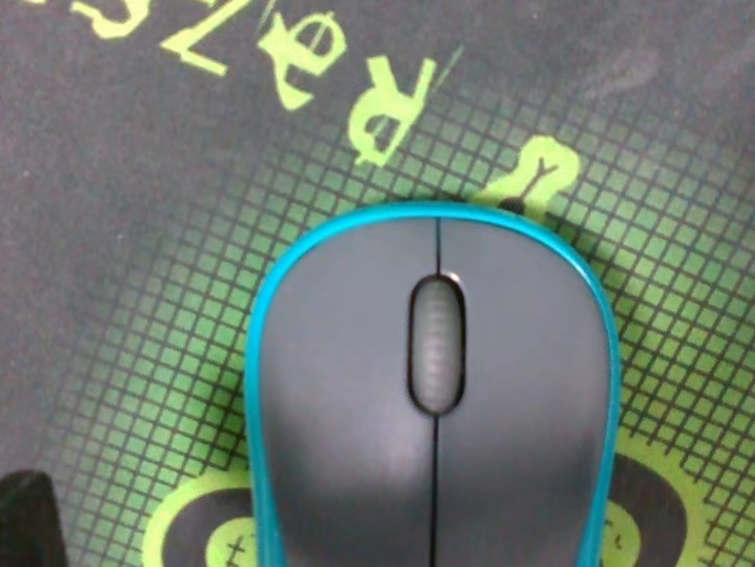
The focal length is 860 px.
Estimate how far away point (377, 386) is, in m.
0.126
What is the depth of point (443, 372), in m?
0.125
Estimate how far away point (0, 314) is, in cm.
15.4
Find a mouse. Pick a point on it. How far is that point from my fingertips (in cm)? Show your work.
Where the fingertips would meet: pixel (406, 522), depth: about 12.4 cm
Mouse: pixel (434, 353), depth: about 12.5 cm
Forward = object depth - fingertip depth = 12.5 - 12.4 = 0.1 cm
Right of the fingertips: about 0.4 cm
Down from the fingertips: about -2.4 cm
Distance = sqrt(forward^2 + right^2 + down^2) = sqrt(0.1^2 + 0.4^2 + (-2.4)^2) = 2.4 cm
